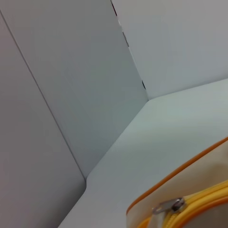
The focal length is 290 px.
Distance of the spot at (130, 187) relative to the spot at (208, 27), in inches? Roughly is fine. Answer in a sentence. The real-world distance between the spot at (208, 27) and the spot at (130, 187) is approximately 20 in.
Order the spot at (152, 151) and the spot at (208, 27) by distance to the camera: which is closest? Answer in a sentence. Looking at the spot at (152, 151) and the spot at (208, 27), the camera sits closer to the spot at (152, 151).
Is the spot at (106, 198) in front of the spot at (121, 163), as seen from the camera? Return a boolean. True
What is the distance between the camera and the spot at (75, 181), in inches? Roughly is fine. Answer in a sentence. The range from the camera to the spot at (75, 181) is 21 in.
